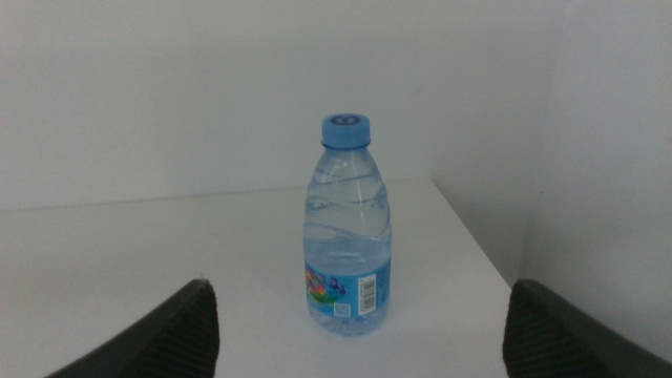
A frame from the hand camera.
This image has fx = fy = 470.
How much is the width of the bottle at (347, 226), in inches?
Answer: I'd put it at 2.4 in.
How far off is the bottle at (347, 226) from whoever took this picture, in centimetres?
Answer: Approximately 31.6 cm.
